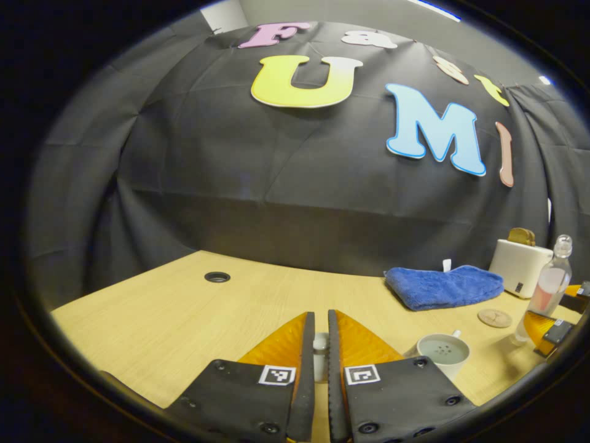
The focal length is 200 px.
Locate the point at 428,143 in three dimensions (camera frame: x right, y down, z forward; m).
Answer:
(0.389, -0.275, 0.447)

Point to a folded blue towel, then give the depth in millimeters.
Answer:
[445, 287], 336 millimeters

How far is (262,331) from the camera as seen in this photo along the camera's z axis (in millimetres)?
222

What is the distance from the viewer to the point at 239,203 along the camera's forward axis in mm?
514

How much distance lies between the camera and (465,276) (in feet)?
1.26

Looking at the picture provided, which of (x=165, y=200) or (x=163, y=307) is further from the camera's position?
(x=165, y=200)

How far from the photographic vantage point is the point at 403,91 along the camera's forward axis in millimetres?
443

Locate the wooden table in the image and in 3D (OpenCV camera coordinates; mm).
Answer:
[172,320], at (-174, 149, 198)

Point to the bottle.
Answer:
(549, 287)

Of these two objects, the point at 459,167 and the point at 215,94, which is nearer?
the point at 459,167

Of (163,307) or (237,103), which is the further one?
(237,103)

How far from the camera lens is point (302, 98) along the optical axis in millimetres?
465

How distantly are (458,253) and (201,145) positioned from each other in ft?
2.87

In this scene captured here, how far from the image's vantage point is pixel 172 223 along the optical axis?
1.754ft

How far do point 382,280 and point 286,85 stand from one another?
2.318 feet

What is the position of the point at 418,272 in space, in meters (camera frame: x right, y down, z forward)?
(0.329, 0.155, 0.435)

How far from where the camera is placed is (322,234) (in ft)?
1.66

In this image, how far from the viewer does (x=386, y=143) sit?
1.531 feet

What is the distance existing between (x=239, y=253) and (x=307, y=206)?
0.25 meters

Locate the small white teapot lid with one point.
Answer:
(321,350)

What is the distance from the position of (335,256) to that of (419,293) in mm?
250

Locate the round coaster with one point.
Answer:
(494, 317)
